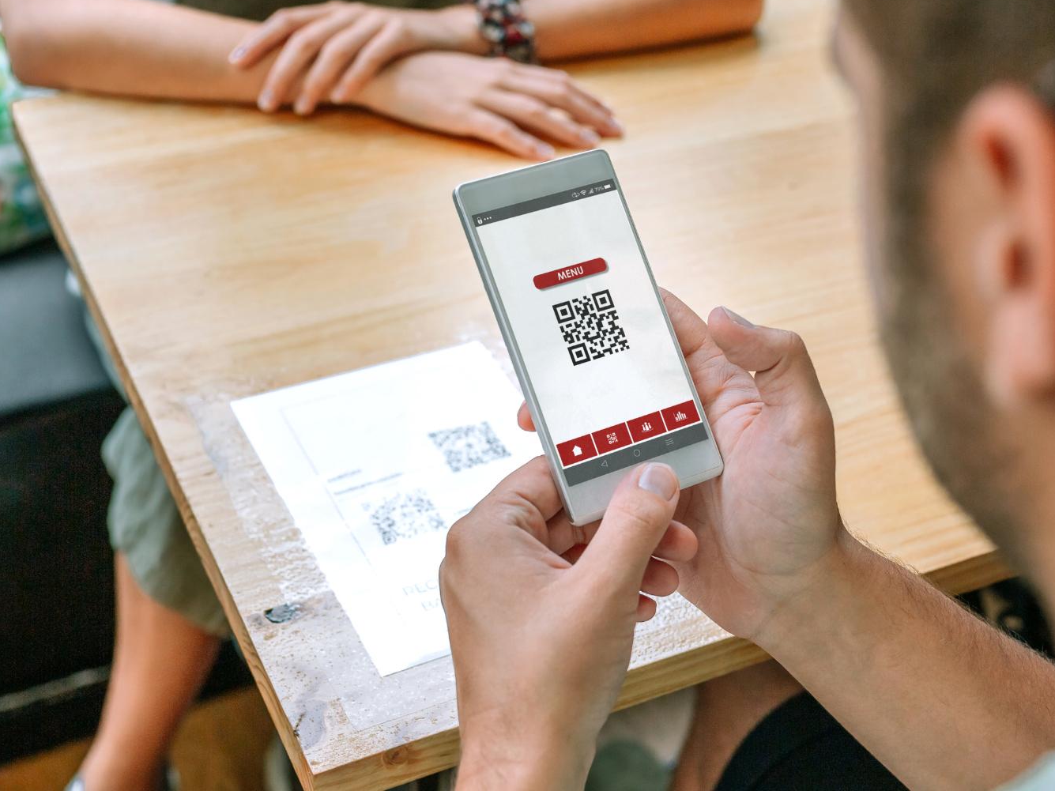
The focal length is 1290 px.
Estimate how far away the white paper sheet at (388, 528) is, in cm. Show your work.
Edges: (298, 384), (448, 654)
Actual size ≈ 20.9 cm
Apparent size = √((448 − 298)² + (654 − 384)²) = 309 px
Depth = focal length × actual size / apparent size = 1290 × 20.9 / 309 = 87.3 cm
